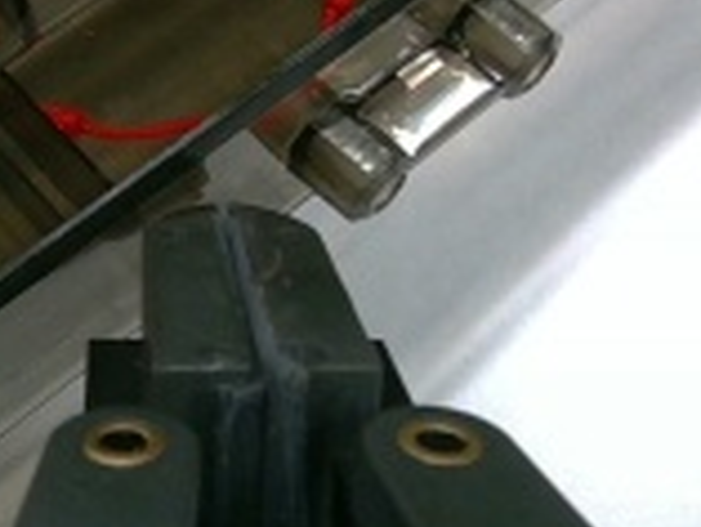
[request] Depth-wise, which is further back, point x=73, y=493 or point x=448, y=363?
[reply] Point x=448, y=363
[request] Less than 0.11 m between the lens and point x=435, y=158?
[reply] No
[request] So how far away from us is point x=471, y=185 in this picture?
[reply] Approximately 0.176 m
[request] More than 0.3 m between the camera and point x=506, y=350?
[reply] No
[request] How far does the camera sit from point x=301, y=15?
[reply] Approximately 0.183 m
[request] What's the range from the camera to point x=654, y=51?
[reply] Approximately 0.193 m
